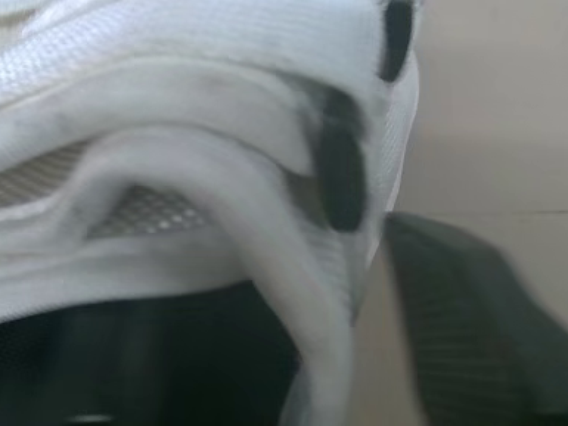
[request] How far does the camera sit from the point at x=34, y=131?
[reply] About 6.5 cm.
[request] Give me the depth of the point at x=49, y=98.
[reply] About 6.4 cm.
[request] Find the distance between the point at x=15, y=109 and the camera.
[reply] About 6.5 cm.
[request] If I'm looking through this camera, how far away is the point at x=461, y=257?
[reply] About 7.4 cm.
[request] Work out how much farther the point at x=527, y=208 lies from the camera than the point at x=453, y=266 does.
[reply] About 7.1 cm.
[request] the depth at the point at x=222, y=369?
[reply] About 6.6 cm.
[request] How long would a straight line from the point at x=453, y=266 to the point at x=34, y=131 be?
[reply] About 5.3 cm.
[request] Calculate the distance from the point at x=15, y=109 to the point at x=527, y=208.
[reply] About 12.0 cm.
